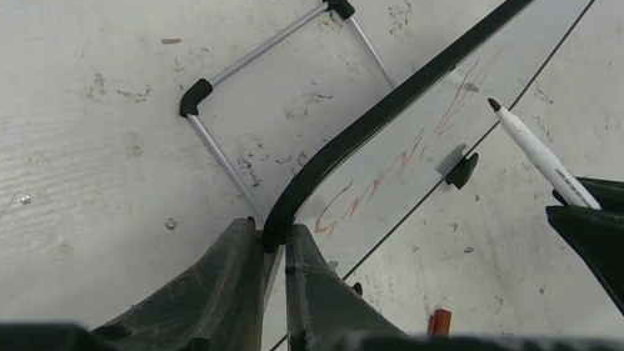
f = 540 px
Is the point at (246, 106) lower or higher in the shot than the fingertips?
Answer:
Higher
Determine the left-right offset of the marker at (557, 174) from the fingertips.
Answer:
Right by 13.0cm
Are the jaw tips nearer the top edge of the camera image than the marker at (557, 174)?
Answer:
No
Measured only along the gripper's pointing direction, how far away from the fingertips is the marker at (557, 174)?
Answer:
8.0cm
